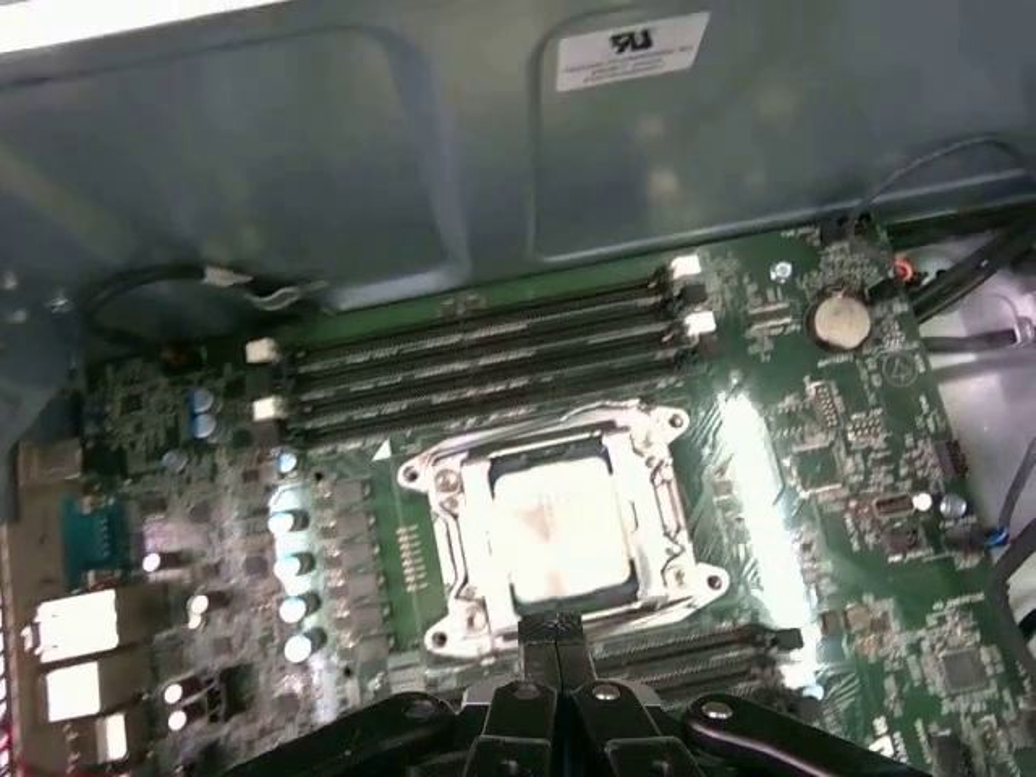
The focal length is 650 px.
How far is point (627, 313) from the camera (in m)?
0.230
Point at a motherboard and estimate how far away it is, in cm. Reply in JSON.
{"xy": [692, 449], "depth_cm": 22.5}
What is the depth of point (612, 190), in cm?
18.9
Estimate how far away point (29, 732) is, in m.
0.181
